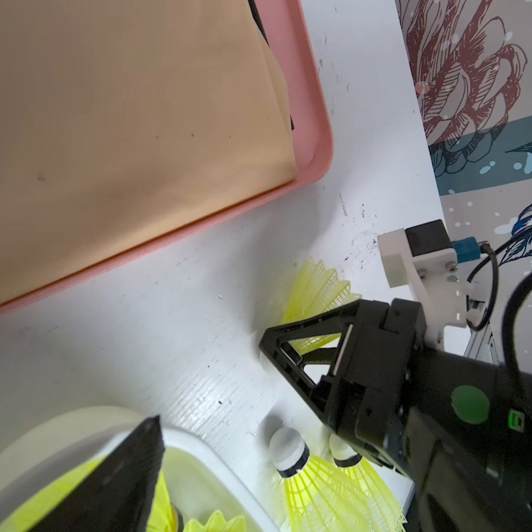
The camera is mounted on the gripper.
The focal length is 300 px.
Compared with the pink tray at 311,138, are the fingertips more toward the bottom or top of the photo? Bottom.
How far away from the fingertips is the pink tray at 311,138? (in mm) About 217 millimetres.
